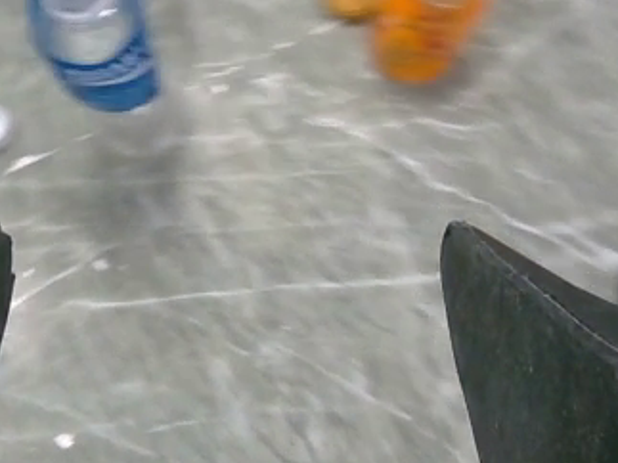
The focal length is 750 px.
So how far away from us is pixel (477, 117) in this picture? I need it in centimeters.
52.3 centimeters or so.

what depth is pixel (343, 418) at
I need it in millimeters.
Maybe 474 millimeters.

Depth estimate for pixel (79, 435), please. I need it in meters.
Roughly 0.458 meters.

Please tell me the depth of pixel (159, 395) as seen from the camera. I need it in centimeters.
46.6 centimeters, roughly.

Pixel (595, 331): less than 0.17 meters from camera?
yes

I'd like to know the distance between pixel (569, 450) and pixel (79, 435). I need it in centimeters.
Around 41.2 centimeters.

